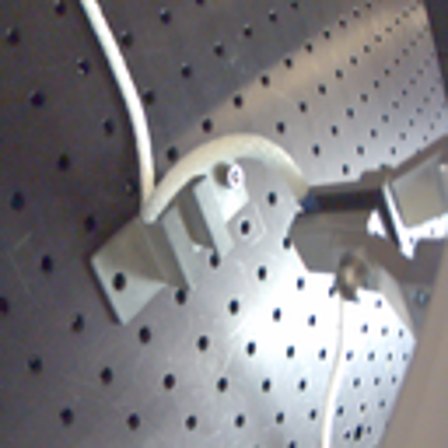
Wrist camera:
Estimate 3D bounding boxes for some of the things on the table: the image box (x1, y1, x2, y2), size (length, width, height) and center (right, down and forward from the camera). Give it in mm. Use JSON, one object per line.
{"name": "gray metal bracket", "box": [91, 175, 234, 322], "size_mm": [53, 31, 28], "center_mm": [-27, 10, 159]}

